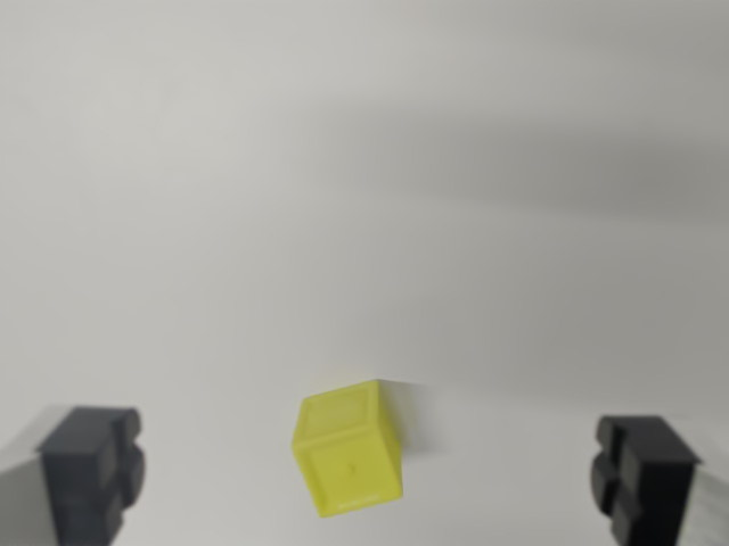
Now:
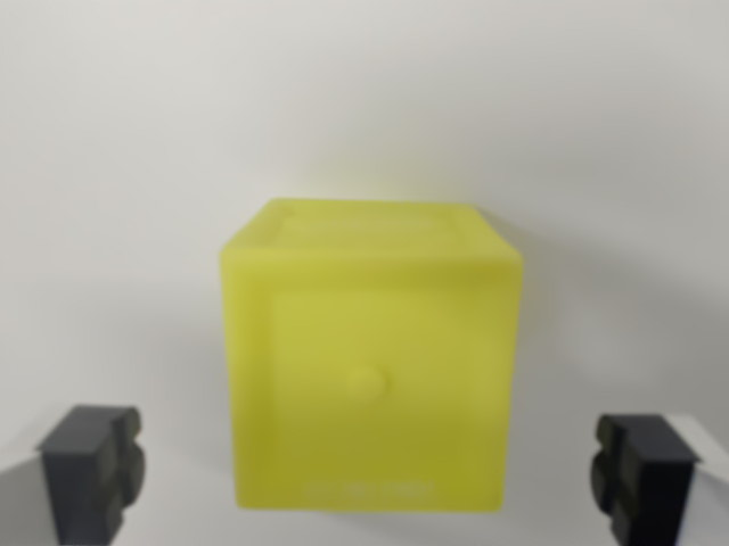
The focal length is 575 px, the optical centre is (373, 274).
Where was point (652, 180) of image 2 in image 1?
[439, 352]
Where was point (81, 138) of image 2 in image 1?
[227, 401]
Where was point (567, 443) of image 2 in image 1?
[451, 455]
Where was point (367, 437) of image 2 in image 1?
[352, 486]
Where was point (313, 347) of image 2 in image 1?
[325, 464]
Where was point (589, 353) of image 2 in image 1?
[444, 419]
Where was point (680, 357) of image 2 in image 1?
[481, 410]
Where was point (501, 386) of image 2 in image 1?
[386, 460]
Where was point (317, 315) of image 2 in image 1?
[323, 455]
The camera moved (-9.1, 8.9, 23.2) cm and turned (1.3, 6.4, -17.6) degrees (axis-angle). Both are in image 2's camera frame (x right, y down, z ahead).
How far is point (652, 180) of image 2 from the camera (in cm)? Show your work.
Match in image 1: (439, 352)
Lens distortion: small
Without the rotation = (439, 352) rotated by (-1.3, -6.4, 17.6) degrees = (347, 371)
Shift in x = 347 - 652 = -305 px
Pixels from centre = 347 - 373 = -26 px
Depth = (focal length * move right - pixels from centre * move ahead) / shift = (575 * (-9.1) - (-26) * 23.2) / (-305) = (-5232.5 - (-603.2)) / (-305) = -4629.3 / (-305) = 15.2 cm
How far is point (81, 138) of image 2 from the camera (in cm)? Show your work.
Match in image 1: (227, 401)
Lens distortion: small
Without the rotation = (227, 401) rotated by (-1.3, -6.4, 17.6) degrees = (121, 357)
Shift in y = 357 - 138 = 219 px
Pixels from centre = 357 - 274 = 83 px
Depth = (focal length * move down - pixels from centre * move ahead) / shift = (575 * 8.9 - 83 * 23.2) / 219 = (5117.5 - 1925.6) / 219 = 3191.9 / 219 = 14.6 cm
